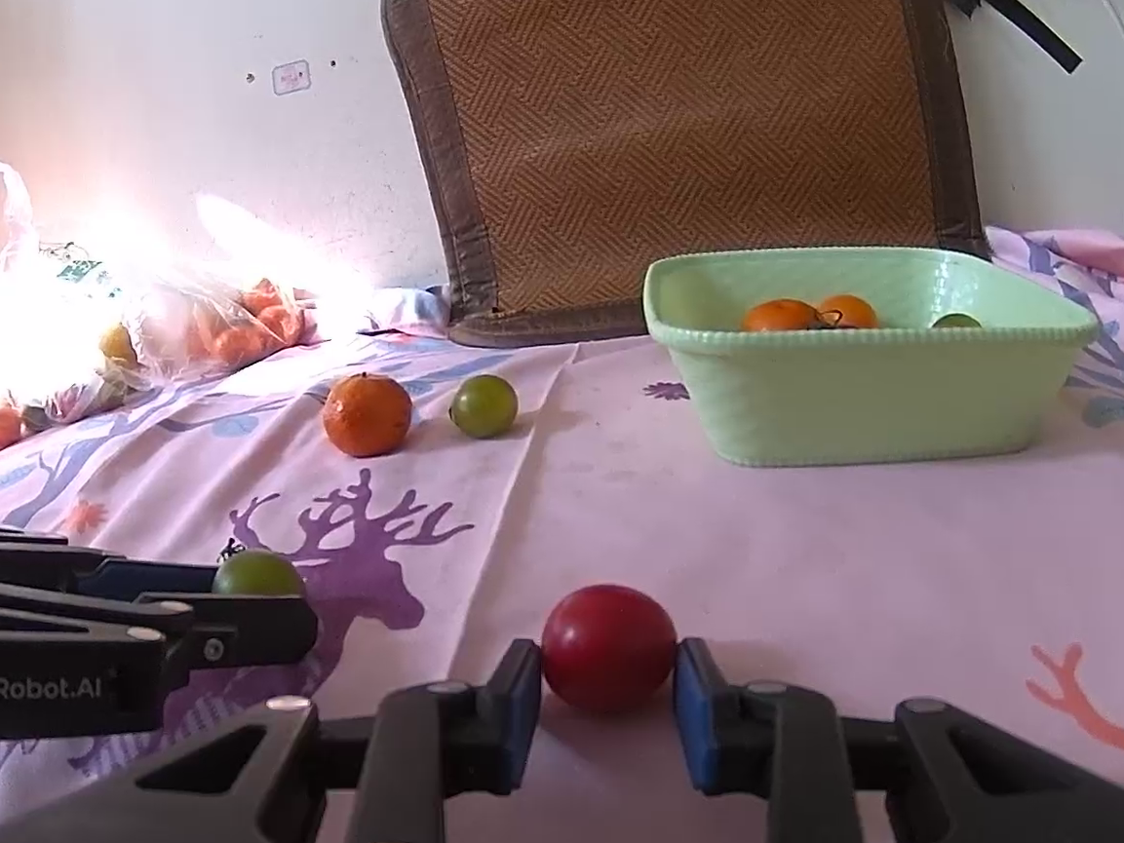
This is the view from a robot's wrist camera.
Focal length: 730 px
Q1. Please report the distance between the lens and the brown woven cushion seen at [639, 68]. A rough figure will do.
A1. 44 cm

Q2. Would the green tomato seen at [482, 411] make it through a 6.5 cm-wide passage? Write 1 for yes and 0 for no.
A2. 1

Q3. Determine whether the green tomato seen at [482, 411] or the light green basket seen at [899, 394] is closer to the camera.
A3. the light green basket

